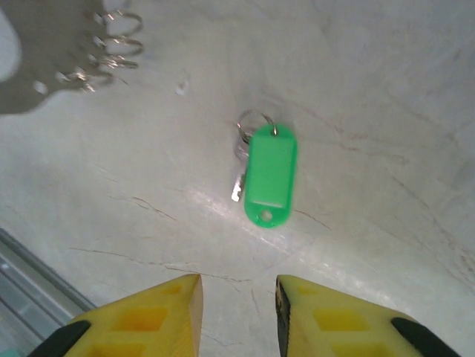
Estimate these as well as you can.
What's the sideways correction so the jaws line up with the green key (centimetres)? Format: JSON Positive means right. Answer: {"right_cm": 1.5}
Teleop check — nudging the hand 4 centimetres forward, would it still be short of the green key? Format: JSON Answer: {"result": true}
